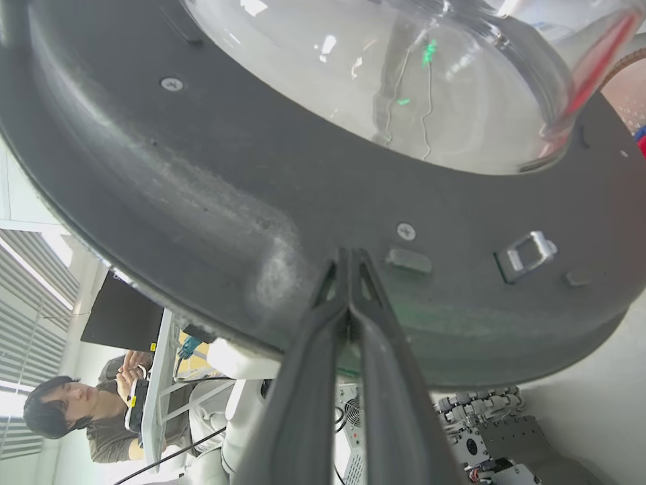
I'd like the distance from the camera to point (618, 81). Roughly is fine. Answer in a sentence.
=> Seen from the camera, point (618, 81) lies at a depth of 40 cm.
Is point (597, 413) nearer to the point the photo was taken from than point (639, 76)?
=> Nope
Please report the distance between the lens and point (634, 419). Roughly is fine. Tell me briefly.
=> Point (634, 419) appears at a camera distance of 45 cm.
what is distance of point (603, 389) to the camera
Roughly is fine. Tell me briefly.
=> The camera's distance to point (603, 389) comes out to 49 cm.
